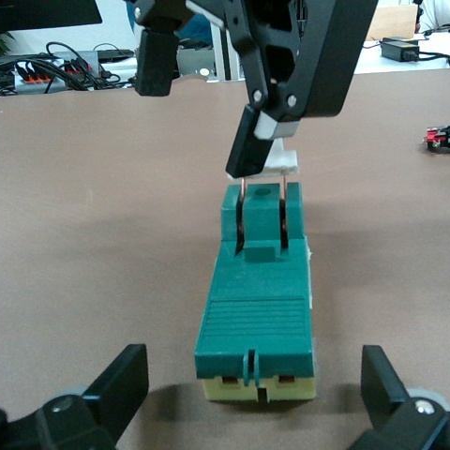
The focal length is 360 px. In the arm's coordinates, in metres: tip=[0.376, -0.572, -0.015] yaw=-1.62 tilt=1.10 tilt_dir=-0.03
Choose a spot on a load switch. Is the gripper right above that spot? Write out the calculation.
Load switch: at (255, 295)
Going straight down, the gripper lands at: (253, 366)
Gap right in the picture ~ 0.004 m
Gap up in the picture ~ 0.005 m
Picture right, in the arm's axes = (cos(yaw), sin(yaw)) = (cos(-1.62), sin(-1.62)) = (-0.049, -0.999)
Picture up, in the arm's axes = (-sin(yaw), cos(yaw)) = (0.999, -0.049)
Move = gap right * picture right + gap up * picture up = 0.004 * (-0.049, -0.999) + 0.005 * (0.999, -0.049) = (0.005, -0.004) m
Goal = tip + move = (0.376, -0.572) + (0.005, -0.004) = (0.381, -0.576) m
Length of the move = sqrt(0.005**2 + (-0.004)**2) = 0.006 m
Lined up (within 0.02 m)? 0.006 < 0.02, so yes
